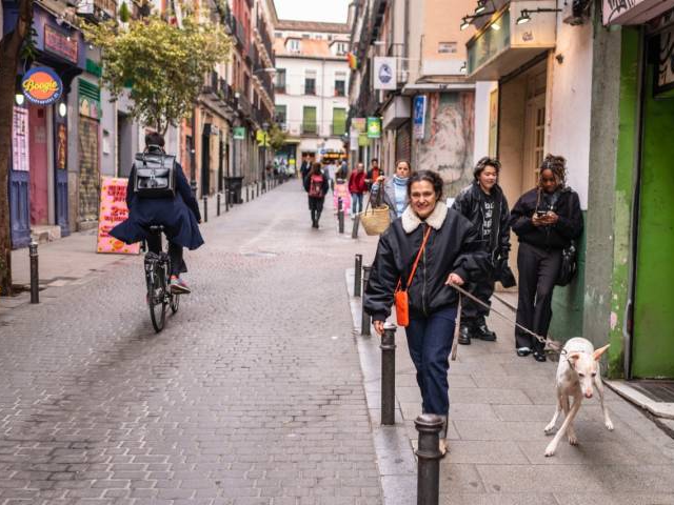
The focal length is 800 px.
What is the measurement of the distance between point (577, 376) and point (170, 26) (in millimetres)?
15900

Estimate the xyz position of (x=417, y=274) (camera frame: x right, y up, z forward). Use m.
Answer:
(0.46, -0.12, 4.63)

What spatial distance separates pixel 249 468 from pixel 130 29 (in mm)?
15450

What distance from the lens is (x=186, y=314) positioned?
9348 millimetres

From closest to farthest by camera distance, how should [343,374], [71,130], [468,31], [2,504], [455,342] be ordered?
1. [2,504]
2. [455,342]
3. [343,374]
4. [71,130]
5. [468,31]

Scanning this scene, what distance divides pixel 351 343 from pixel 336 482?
3.54 meters

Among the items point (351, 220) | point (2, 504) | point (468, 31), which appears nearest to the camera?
point (2, 504)

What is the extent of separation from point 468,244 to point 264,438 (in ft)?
5.89

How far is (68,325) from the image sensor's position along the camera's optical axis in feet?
27.9

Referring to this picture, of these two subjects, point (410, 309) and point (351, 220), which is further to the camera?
point (351, 220)

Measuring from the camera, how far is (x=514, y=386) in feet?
20.9

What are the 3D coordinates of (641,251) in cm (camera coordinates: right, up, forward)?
(238, 0, 625)

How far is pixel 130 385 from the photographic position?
6.27 metres

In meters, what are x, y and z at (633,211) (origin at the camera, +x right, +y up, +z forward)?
(2.30, 0.31, 6.21)

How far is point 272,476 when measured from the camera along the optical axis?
4.49 meters

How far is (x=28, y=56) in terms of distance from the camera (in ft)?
32.5

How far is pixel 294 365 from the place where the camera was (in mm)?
7042

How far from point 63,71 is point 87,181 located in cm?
292

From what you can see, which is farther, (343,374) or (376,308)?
(343,374)

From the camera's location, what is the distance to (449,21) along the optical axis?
21.8 metres

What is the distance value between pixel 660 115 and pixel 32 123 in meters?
13.2

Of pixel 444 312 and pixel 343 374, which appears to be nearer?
pixel 444 312

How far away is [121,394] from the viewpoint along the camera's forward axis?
6042mm
